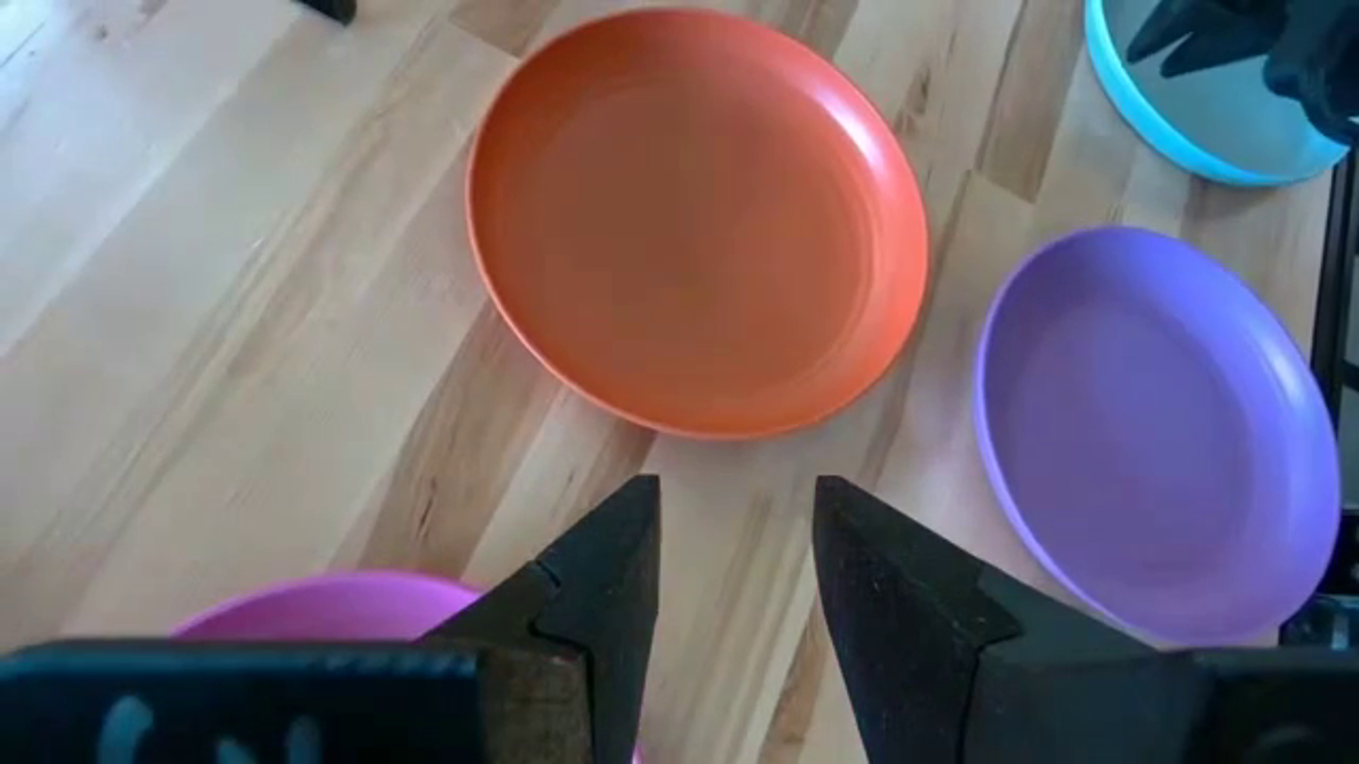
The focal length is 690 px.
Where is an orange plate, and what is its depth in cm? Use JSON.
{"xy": [695, 211], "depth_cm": 31.3}
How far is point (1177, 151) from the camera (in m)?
0.39
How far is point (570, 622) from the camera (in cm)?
6.2
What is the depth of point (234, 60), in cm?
29.0
